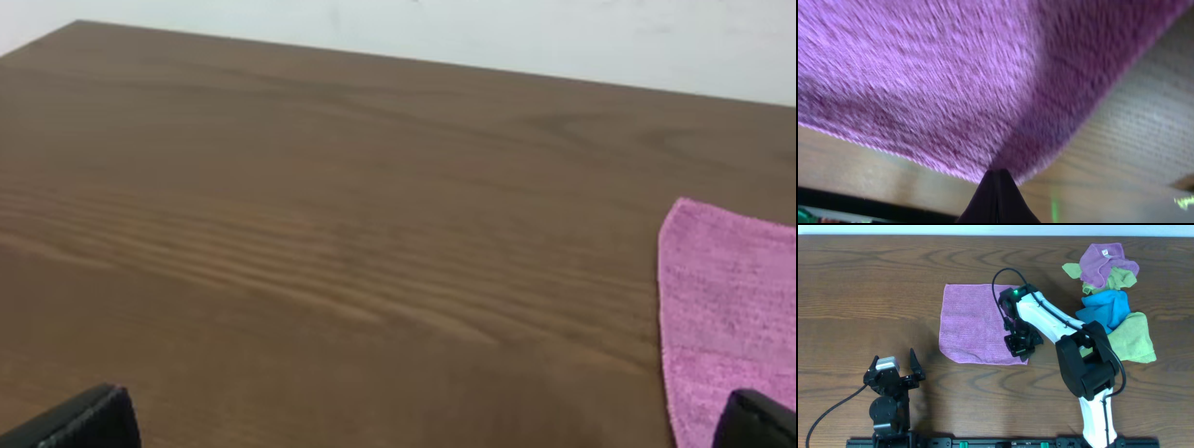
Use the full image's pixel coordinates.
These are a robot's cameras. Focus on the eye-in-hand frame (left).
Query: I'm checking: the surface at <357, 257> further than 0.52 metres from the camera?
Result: no
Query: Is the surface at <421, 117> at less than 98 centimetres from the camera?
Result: yes
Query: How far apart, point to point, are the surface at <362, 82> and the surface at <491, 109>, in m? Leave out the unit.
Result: 0.126
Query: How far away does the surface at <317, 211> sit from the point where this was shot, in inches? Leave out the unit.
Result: 16.6
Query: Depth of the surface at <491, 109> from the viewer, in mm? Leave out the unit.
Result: 543
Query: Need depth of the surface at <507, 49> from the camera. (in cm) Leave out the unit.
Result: 63.0
